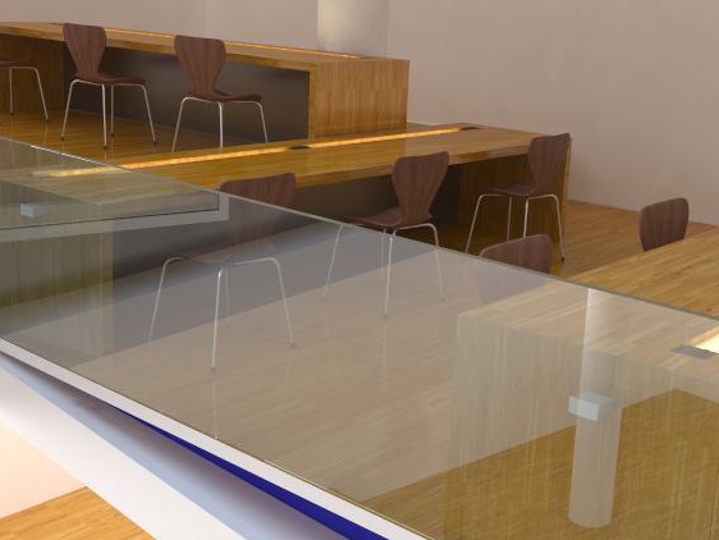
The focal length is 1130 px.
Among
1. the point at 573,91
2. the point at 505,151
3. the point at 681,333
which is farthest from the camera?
the point at 573,91

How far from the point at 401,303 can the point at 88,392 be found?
1582mm

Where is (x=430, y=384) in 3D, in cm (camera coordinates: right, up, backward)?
(18, -29, -286)

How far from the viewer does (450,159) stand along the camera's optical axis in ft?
18.0

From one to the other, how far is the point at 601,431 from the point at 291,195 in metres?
2.04

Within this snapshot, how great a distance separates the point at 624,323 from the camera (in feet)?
7.95

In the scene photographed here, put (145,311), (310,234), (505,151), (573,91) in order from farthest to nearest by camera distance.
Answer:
(573,91)
(505,151)
(145,311)
(310,234)

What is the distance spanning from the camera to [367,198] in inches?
244

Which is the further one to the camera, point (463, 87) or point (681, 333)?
point (463, 87)

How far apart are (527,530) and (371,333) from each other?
0.65 metres

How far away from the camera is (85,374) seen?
4042 millimetres

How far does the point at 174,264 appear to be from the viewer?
357cm

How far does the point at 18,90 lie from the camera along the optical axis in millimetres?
8115

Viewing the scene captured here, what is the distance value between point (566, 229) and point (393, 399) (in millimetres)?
4069

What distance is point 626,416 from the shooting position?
246cm

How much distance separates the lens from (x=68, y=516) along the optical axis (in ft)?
30.8

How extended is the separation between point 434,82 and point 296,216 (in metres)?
5.50

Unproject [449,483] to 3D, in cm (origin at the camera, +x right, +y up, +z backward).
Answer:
(23, -54, -287)

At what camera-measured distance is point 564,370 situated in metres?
2.56

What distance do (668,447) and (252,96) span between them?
4142 mm

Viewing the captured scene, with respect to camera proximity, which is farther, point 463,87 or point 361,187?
point 463,87

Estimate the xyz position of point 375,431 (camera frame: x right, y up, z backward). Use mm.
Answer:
(44, -431, -3033)
